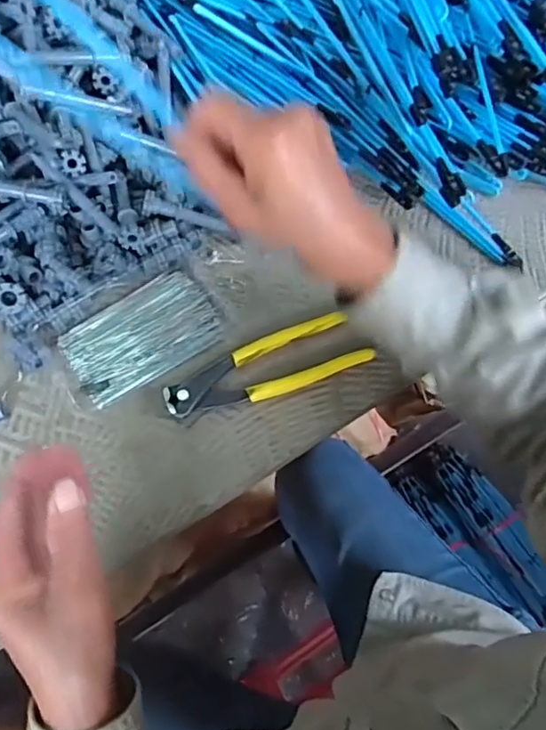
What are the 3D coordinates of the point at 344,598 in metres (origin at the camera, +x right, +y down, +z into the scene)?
(0.074, 0.242, 0.605)

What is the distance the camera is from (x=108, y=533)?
42.1 cm

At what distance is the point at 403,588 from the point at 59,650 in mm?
371

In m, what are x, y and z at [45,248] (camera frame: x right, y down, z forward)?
(-0.186, -0.095, 0.477)

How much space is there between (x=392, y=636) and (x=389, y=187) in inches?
16.14

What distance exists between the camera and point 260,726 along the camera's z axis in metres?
0.553

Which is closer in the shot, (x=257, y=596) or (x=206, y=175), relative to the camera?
(x=206, y=175)

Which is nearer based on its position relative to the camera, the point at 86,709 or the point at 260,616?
the point at 86,709

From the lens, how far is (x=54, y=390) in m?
0.470

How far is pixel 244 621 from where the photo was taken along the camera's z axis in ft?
3.586

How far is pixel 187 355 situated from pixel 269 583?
2.482ft

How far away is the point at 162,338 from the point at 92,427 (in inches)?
3.59

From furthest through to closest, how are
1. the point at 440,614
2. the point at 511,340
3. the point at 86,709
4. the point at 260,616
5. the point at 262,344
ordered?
the point at 260,616 → the point at 440,614 → the point at 262,344 → the point at 511,340 → the point at 86,709

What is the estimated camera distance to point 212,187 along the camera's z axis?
1.043 feet

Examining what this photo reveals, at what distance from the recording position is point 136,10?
0.518 m

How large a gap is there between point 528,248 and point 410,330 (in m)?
0.222

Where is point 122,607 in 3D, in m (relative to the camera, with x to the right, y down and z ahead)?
(-0.234, 0.376, 0.905)

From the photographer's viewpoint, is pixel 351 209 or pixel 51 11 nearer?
pixel 351 209

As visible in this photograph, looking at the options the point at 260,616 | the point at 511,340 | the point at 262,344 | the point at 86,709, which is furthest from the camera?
the point at 260,616

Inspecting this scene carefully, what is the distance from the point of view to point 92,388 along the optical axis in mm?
468

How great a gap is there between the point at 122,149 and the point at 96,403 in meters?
0.223

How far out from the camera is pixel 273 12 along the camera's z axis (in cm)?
49.9

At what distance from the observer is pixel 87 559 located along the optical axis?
296 mm
